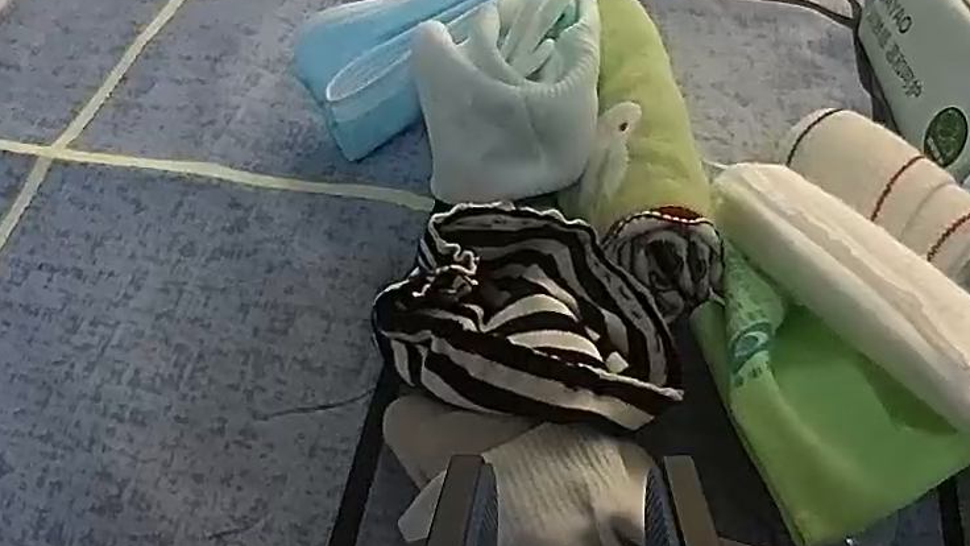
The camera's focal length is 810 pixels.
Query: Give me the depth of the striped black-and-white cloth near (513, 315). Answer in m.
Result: 0.192 meters.
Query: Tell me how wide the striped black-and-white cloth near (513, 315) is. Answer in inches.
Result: 3.0 inches.
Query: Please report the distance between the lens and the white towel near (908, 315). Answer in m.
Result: 0.180 meters.
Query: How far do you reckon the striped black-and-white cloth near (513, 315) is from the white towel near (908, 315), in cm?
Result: 9.4 centimeters.
